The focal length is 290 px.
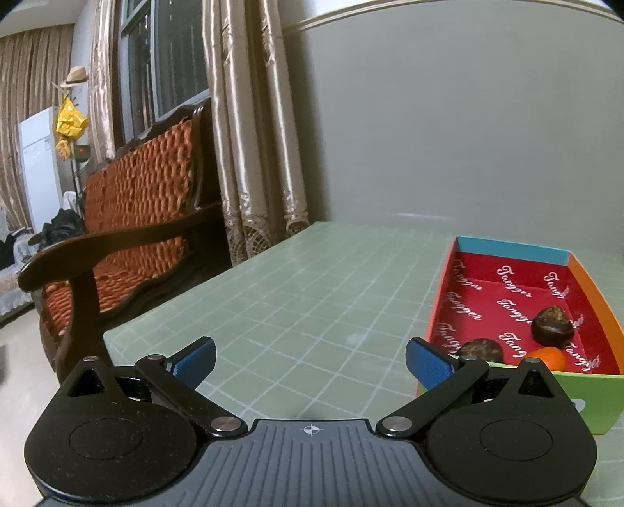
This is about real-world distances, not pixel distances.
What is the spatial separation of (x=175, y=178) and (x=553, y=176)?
3.147ft

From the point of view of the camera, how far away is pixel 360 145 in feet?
2.05

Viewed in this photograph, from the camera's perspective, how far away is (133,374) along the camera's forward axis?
79 millimetres

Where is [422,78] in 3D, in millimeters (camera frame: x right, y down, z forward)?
(233, -401, 484)

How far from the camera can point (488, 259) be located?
12.61 inches

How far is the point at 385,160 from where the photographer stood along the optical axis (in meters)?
0.61

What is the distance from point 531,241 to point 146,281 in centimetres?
90.9

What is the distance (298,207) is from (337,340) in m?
0.49

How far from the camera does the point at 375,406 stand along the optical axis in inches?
7.47

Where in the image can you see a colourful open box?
[578,272]

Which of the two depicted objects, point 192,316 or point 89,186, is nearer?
point 192,316

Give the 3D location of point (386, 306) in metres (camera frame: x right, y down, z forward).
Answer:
(0.083, 0.041, 0.314)

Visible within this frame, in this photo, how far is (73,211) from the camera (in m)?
1.48

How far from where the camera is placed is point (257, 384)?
0.723ft

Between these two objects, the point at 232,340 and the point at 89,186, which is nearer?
the point at 232,340

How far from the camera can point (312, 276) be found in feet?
1.34

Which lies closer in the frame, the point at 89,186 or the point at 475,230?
the point at 475,230

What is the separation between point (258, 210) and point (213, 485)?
2.185 ft
